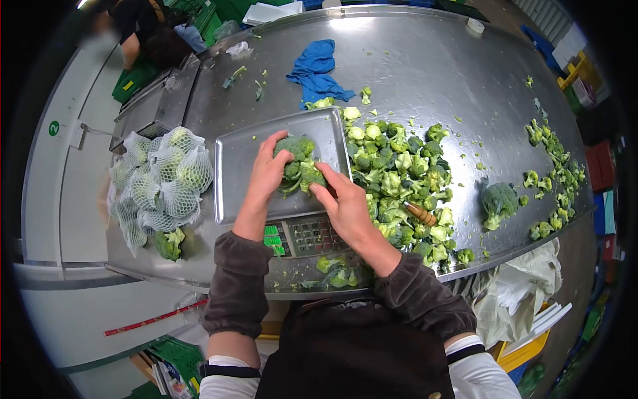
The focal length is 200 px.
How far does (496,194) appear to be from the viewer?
377mm

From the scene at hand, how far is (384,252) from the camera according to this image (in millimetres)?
302

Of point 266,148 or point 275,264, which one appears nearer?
point 266,148

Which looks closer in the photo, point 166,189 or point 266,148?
point 266,148

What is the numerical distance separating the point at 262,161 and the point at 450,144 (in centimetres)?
51.6

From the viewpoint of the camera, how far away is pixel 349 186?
0.982ft

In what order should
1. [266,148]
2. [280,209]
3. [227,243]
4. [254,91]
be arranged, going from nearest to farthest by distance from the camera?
1. [227,243]
2. [266,148]
3. [280,209]
4. [254,91]

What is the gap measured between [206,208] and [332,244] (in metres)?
0.430

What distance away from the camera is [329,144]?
0.449 m

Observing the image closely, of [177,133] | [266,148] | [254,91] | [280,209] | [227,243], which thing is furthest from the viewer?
[254,91]

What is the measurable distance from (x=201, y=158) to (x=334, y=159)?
0.389 meters

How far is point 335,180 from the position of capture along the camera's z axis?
1.016 feet

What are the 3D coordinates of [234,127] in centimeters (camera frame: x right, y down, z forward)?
(-28.8, -24.6, 62.1)

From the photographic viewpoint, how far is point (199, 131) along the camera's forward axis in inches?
25.49

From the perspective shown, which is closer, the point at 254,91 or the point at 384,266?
the point at 384,266

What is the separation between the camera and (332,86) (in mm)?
561

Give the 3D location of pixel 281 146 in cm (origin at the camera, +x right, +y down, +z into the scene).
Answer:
(-6.8, -9.7, 35.9)

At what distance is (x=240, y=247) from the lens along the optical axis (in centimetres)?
28.6

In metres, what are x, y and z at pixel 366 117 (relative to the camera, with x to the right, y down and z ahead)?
(0.138, -0.241, 0.550)

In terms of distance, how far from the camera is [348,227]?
0.300 metres

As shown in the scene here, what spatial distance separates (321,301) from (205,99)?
85.7cm

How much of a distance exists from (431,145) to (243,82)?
0.688m

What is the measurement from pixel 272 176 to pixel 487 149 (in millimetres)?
632
